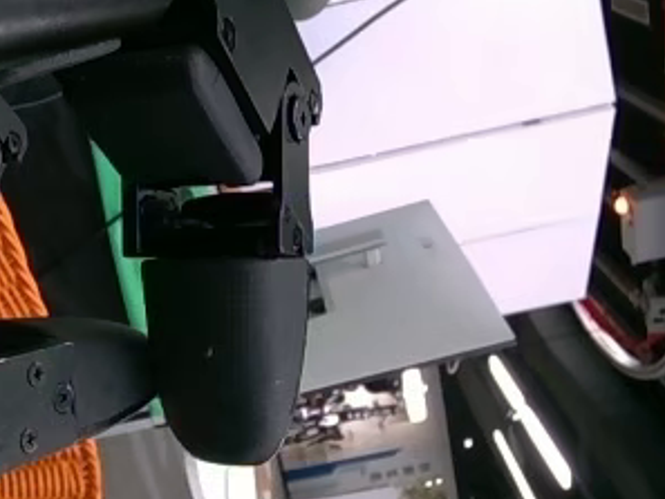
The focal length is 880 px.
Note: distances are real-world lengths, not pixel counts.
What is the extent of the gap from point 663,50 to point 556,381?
2.188 meters

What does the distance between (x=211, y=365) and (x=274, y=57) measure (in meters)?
0.051

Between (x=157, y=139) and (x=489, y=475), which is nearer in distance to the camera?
(x=157, y=139)

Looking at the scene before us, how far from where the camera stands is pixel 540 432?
5.876m

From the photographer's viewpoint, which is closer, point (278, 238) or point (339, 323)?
point (278, 238)

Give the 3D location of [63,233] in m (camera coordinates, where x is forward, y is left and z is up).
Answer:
(0.965, 0.306, 0.018)

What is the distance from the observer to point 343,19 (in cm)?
207.8

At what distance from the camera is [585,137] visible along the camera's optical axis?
88.94 inches

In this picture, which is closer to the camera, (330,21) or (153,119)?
(153,119)

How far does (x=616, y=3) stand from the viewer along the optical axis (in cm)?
511.9

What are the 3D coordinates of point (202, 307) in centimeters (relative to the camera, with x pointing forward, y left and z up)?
(14.1, 2.1, -0.9)

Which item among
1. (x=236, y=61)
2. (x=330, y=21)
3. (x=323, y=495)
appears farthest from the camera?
(x=323, y=495)

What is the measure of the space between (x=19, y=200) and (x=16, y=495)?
1.618ft

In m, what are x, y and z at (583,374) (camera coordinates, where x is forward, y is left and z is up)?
(5.850, -1.566, -0.797)

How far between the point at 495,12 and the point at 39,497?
5.998 ft

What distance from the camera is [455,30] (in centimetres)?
210.3

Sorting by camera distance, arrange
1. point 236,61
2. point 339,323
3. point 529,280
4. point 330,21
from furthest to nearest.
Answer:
point 529,280
point 330,21
point 339,323
point 236,61

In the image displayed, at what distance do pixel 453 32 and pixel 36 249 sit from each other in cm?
138.9

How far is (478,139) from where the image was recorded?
2.169 m

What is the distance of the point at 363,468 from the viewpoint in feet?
18.430

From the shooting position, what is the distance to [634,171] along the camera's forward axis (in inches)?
214.63

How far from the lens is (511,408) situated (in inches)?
229.68

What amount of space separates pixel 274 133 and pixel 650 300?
565.2 cm
